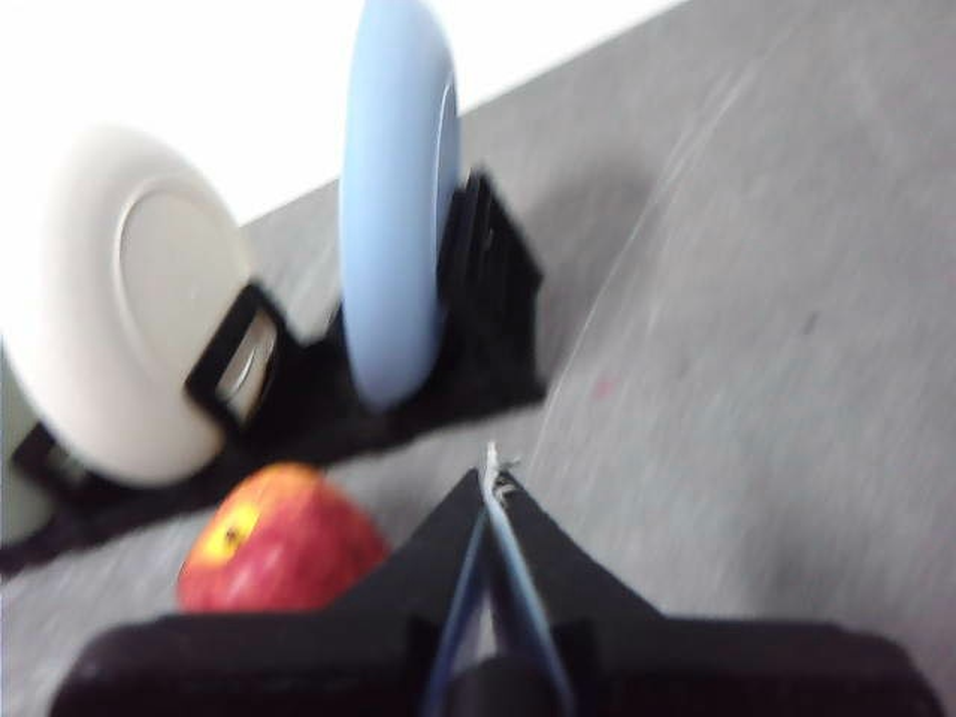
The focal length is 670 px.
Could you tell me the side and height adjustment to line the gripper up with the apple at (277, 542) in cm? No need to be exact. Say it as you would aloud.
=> Left by eight centimetres, then down by eight centimetres.
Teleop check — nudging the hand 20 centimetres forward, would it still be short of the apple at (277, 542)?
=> No.
